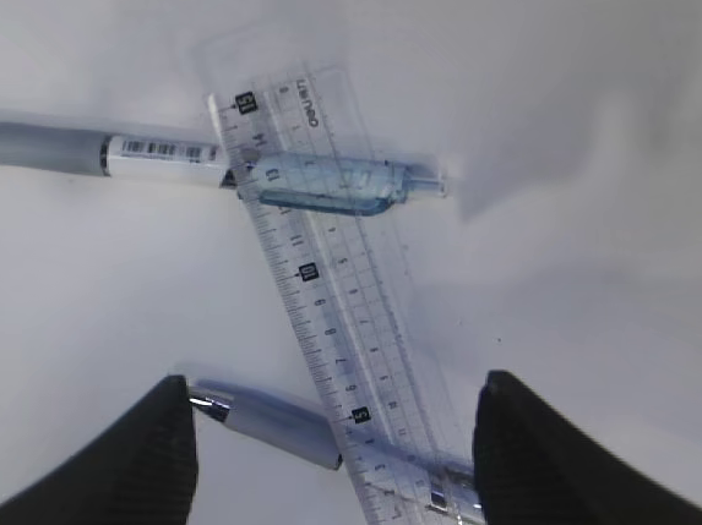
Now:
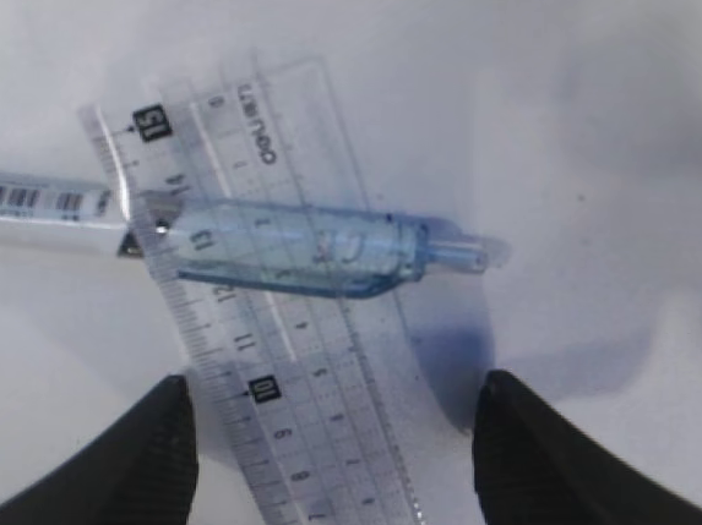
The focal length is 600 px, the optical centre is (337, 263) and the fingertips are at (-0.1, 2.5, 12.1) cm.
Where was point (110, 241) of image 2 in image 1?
[217, 176]
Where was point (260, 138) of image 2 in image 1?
[309, 111]
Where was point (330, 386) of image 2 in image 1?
[349, 270]
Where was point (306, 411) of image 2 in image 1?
[335, 287]
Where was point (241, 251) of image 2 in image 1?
[296, 181]
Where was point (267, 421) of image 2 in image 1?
[310, 293]
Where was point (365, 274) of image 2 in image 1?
[371, 197]
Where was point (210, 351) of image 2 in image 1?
[275, 246]
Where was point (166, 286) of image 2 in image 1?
[249, 205]
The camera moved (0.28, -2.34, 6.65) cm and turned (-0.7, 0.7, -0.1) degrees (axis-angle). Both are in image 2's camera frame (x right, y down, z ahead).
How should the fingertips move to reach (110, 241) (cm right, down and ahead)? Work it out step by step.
Same point in image 1: (217, 176)
Lens distortion: small
Without the rotation = (217, 176) rotated by (0.7, -0.7, 0.1) degrees = (209, 168)
Parallax in x = 209 − 110 = 99 px
Pixels from centre = 209 − 337 = -128 px
Depth = (focal length × move right − pixels from centre × move ahead) / parallax = (600 × 0.28 − (-128) × 6.65) / 99 = (168 − (-851.2)) / 99 = 1019.2 / 99 = 10.3 cm
Right of the camera = (x − centre x) × depth / focal length = (110 − 337) × 10.3 / 600 = -3.9 cm
Down from the camera = (y − centre y) × depth / focal length = (241 − 263) × 10.3 / 600 = -0.4 cm
Offset = (right, down, depth) − fingertips = (-3.9, -0.4, 10.3) − (-0.1, 2.5, 12.1) = (-3.8, -2.9, -1.8) cm
If I closed now, would that point be between the fingertips? no
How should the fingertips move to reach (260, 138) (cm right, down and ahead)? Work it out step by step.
Same point in image 1: (309, 111)
Lens distortion: small
Without the rotation = (309, 111) rotated by (0.7, -0.7, 0.1) degrees = (302, 103)
Parallax in x = 302 − 260 = 42 px
Pixels from centre = 302 − 337 = -35 px
Depth = (focal length × move right − pixels from centre × move ahead) / parallax = (600 × 0.28 − (-35) × 6.65) / 42 = (168 − (-232.75)) / 42 = 400.75 / 42 = 9.5 cm
Right of the camera = (x − centre x) × depth / focal length = (260 − 337) × 9.5 / 600 = -1.2 cm
Down from the camera = (y − centre y) × depth / focal length = (138 − 263) × 9.5 / 600 = -2.0 cm
Offset = (right, down, depth) − fingertips = (-1.2, -2.0, 9.5) − (-0.1, 2.5, 12.1) = (-1.1, -4.5, -2.6) cm
If I closed now, would that point be between the fingertips? no
